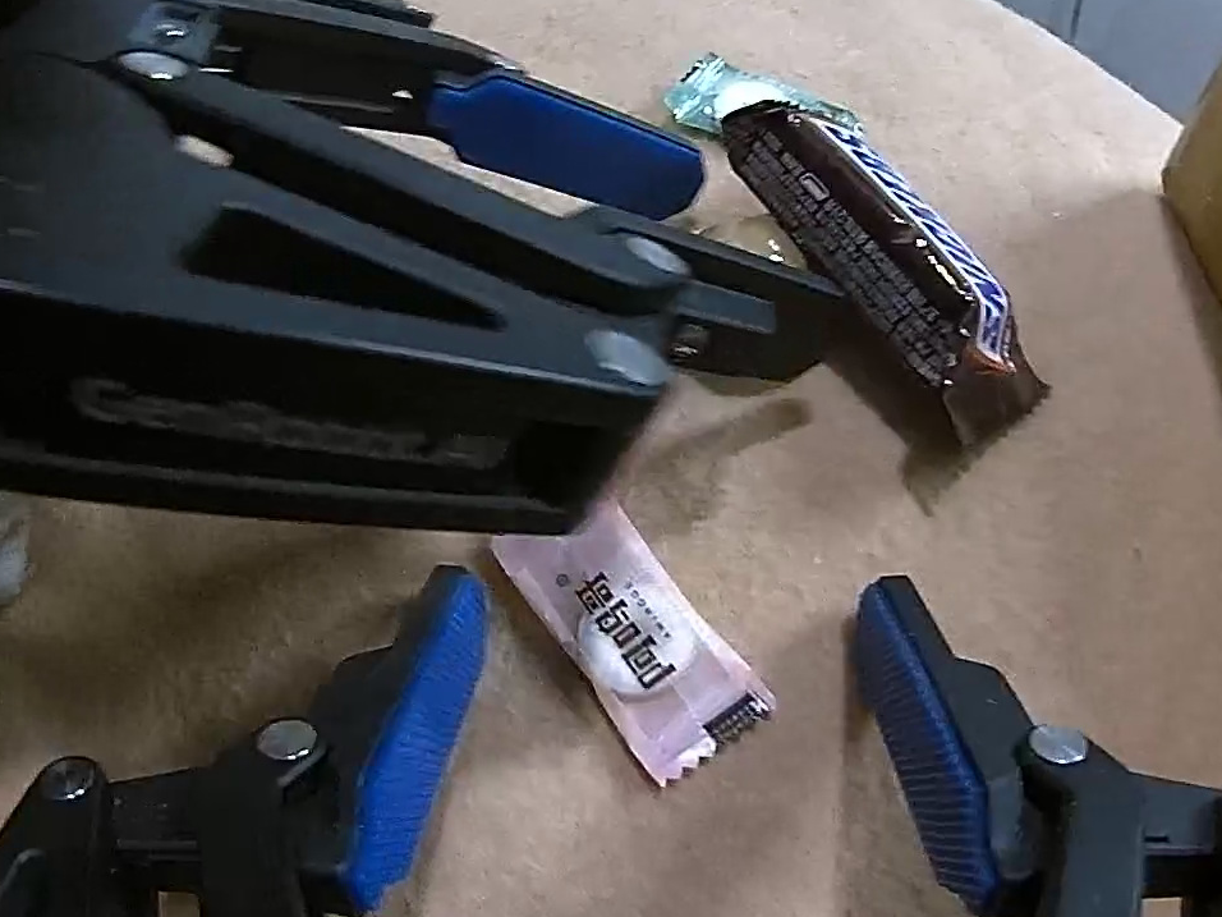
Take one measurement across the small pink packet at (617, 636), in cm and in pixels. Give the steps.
Physical span ≈ 1.9 cm
Edge pixels: (579, 664), (680, 592)
Span in pixels = √((680 − 579)² + (664 − 592)²) = 124 px
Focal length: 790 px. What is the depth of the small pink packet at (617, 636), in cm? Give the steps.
Distance = focal length × physical span ÷ span in pixels = 790 × 1.9 ÷ 124 = 12.1 cm
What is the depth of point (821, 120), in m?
0.141
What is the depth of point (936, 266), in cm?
12.7
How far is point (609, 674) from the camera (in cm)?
11.5
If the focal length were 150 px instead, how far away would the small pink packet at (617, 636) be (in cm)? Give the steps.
Distance = focal length × physical span ÷ span in pixels = 150 × 1.9 ÷ 124 = 2.3 cm
